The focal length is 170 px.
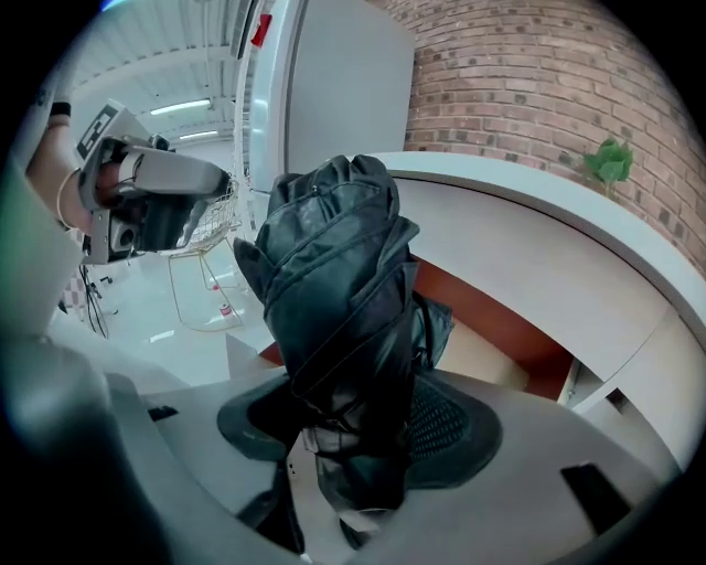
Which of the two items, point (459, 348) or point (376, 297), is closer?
point (376, 297)

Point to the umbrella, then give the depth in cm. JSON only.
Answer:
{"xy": [337, 292], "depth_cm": 8.1}

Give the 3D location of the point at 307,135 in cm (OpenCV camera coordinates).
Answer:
(-14.3, -44.1, 39.2)

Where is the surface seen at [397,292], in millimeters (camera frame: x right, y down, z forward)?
(22, 5, 88)

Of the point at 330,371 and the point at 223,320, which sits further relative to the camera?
the point at 223,320

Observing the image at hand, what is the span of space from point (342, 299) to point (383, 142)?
741mm

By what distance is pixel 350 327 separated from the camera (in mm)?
80

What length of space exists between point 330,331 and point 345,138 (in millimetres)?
640

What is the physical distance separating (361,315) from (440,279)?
20.7 centimetres

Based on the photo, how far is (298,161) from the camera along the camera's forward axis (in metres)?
0.422

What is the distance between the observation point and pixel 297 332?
81mm

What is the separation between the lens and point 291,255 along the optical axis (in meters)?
0.081

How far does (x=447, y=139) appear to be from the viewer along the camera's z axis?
504 mm

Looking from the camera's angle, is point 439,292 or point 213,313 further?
point 213,313

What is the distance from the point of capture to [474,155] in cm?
45.4

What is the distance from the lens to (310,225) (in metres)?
0.085

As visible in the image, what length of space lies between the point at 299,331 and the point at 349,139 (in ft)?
2.125

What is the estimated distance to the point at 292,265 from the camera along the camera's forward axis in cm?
8.1
